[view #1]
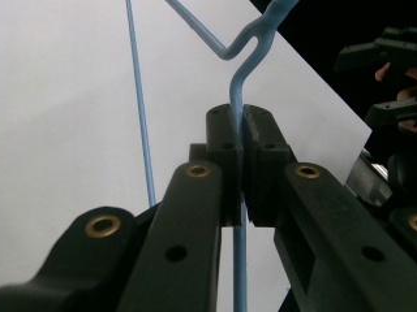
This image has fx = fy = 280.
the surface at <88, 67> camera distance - 329 millimeters
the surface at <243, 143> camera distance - 100 millimeters
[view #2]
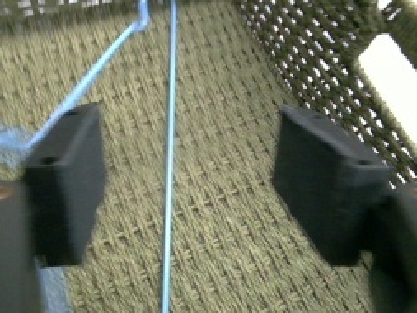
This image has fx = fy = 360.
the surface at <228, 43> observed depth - 306 millimeters
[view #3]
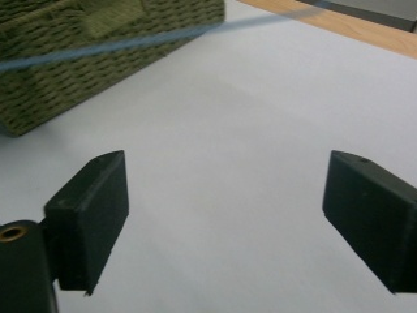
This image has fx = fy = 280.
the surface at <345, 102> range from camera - 340 millimeters
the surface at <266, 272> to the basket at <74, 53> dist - 332 millimeters
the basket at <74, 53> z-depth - 349 millimeters
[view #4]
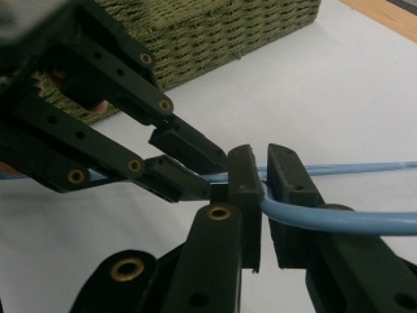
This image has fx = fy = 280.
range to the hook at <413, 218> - 58 millimeters
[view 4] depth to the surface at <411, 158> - 250 millimeters
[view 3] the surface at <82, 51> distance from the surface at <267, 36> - 275 millimeters
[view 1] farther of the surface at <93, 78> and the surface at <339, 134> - The surface at <339, 134>
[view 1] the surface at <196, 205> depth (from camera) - 63 millimeters
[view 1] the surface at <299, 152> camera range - 429 millimeters
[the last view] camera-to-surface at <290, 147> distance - 267 millimeters
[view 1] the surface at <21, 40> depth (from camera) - 305 millimeters
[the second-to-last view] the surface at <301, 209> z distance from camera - 261 millimeters
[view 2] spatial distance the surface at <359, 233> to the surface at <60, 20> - 268 millimeters
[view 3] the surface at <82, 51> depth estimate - 354 millimeters
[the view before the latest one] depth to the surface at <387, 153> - 290 millimeters
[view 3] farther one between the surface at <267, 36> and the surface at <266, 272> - The surface at <267, 36>
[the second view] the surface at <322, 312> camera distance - 228 millimeters
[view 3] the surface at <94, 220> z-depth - 73 millimeters
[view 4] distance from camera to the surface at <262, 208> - 75 millimeters
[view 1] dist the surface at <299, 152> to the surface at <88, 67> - 309 millimeters
